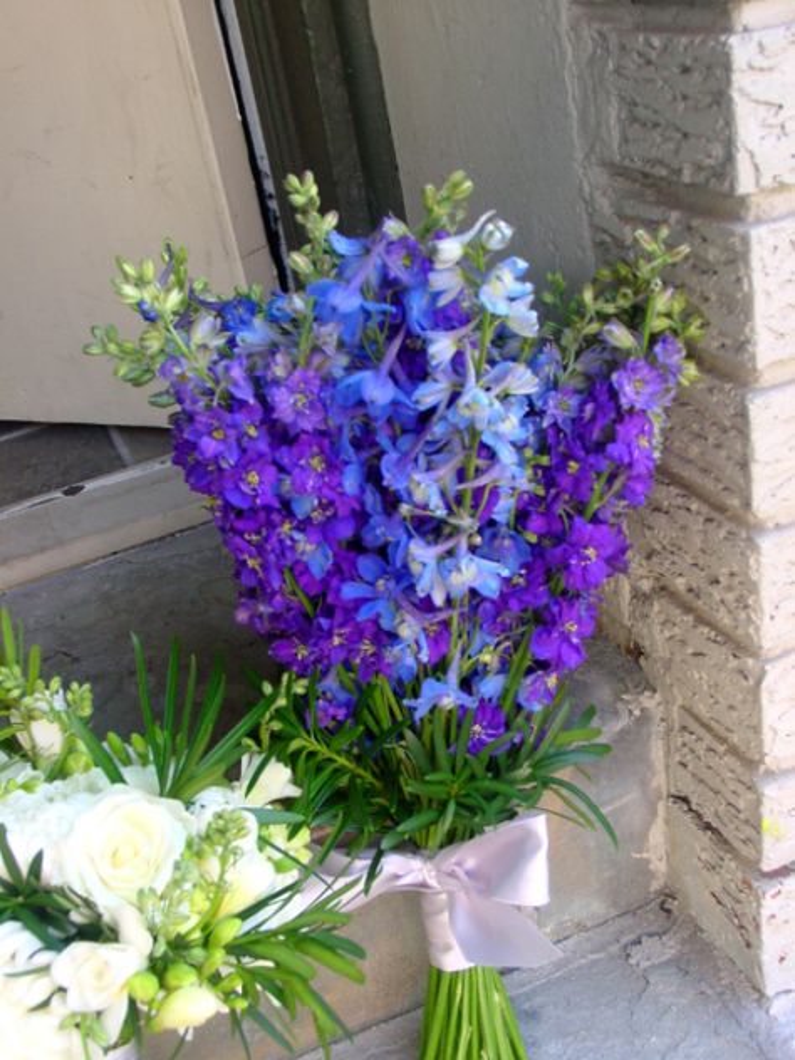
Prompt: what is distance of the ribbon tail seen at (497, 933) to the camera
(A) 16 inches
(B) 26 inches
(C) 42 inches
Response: C

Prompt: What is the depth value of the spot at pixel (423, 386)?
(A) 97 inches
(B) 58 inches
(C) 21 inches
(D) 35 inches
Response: D

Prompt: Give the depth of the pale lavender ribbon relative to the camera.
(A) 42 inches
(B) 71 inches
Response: A

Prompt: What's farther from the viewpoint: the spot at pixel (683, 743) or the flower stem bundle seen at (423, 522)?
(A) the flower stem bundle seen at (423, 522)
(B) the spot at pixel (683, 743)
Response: B

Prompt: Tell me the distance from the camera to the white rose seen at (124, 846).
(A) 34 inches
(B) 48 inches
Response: A

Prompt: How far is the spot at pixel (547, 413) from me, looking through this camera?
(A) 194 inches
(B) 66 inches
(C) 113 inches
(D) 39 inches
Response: D

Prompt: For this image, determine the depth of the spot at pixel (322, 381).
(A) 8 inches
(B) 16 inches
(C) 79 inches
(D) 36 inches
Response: D

